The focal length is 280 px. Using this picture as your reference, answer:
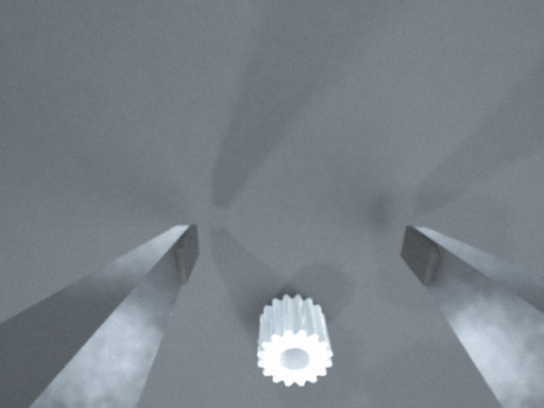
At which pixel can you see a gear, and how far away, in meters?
(293, 333), 0.101 meters

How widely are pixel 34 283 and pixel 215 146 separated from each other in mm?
97

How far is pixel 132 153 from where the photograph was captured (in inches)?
3.84

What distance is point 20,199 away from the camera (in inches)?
4.10

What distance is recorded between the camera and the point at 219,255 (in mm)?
111

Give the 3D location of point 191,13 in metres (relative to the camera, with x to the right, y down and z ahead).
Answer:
(-0.023, -0.055, 0.083)

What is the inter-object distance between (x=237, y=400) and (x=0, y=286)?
11.7 centimetres

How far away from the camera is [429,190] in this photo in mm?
101

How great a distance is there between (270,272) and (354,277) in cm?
3.4

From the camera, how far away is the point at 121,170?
3.93 inches

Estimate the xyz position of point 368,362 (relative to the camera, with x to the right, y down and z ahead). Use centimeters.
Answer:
(4.4, 7.3, 13.0)

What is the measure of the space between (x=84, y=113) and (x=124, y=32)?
29mm

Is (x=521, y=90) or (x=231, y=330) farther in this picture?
(x=231, y=330)

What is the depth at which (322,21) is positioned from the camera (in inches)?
3.26

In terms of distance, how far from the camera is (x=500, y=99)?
89 millimetres

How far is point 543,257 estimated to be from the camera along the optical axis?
10.9 cm

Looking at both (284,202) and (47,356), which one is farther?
(284,202)

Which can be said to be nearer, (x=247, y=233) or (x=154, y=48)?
(x=154, y=48)
